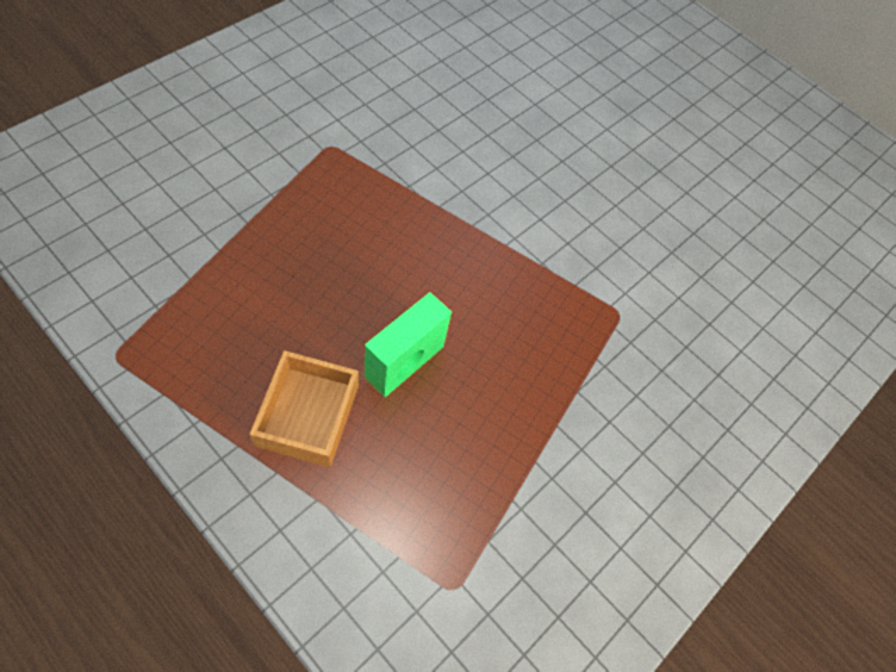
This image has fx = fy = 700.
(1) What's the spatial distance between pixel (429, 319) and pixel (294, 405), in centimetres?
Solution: 12.9
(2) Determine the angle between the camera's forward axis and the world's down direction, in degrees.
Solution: 29
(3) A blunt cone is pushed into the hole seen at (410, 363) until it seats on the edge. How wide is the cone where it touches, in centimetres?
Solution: 3.0
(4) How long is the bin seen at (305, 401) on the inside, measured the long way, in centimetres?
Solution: 6.5
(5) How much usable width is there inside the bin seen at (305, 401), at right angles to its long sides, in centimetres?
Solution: 5.4
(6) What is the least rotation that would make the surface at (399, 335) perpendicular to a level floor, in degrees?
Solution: 90
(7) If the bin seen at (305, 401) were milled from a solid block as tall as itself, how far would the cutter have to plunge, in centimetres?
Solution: 2.4
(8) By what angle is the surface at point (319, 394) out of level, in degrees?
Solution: 0
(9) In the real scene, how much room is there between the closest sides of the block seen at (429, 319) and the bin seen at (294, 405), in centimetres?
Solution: 0.8
